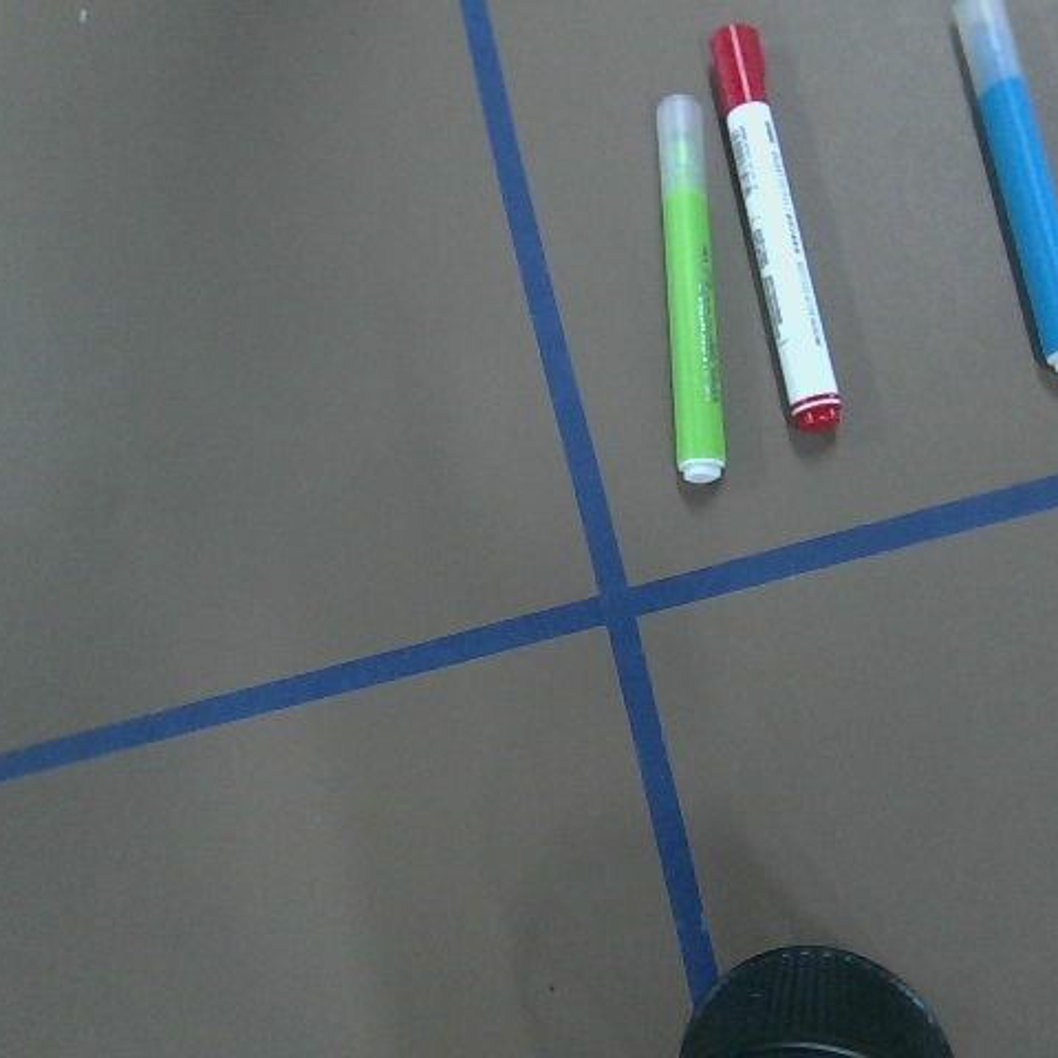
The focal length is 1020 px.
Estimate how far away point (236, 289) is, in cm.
38.7
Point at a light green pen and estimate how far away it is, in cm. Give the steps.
Location: (679, 111)
Endpoints: (679, 95), (702, 482)
Size in pixels = sqrt((702 - 679)**2 + (482 - 95)**2) = 388 px
Physical size ~ 13.6 cm
Depth = focal length * physical size / size in pixels = 1020 * 13.6 / 388 = 35.8 cm
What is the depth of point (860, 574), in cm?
32.7
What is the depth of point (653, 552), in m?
0.341
